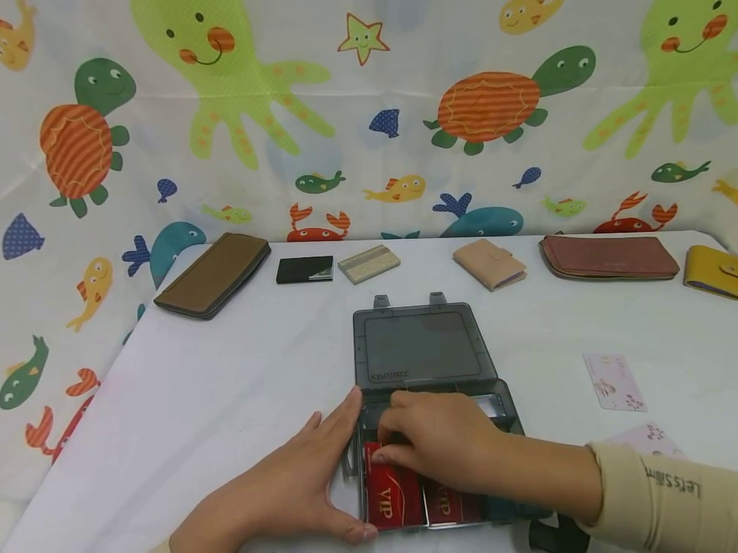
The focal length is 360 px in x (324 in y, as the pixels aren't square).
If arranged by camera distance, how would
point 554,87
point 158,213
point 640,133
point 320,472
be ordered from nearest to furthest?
point 320,472 → point 554,87 → point 640,133 → point 158,213

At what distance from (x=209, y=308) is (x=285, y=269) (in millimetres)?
142

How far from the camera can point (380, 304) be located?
574 millimetres

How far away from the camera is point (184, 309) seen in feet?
1.870

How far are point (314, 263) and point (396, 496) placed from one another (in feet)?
1.348

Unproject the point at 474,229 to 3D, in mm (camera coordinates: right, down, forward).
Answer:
(210, -105, 711)

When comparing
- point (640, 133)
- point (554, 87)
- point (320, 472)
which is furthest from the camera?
point (640, 133)

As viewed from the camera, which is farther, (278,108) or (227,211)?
(227,211)

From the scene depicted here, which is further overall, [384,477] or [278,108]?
[278,108]

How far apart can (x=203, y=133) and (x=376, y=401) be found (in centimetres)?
49.6

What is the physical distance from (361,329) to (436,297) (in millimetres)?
133

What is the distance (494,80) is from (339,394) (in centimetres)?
51.7

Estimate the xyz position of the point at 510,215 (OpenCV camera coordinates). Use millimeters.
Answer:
(269, -129, 681)

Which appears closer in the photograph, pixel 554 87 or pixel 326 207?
pixel 554 87

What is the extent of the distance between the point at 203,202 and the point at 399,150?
36.2 cm

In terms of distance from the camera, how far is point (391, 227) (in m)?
0.710

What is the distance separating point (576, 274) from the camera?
1.915ft

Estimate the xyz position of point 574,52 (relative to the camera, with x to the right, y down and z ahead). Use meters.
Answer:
(0.269, -0.326, 0.469)

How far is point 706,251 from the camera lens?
602mm

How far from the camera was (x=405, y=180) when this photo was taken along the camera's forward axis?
618 millimetres

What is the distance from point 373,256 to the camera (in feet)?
2.123

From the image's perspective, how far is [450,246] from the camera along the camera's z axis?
65.6 cm

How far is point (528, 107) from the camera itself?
1.722ft
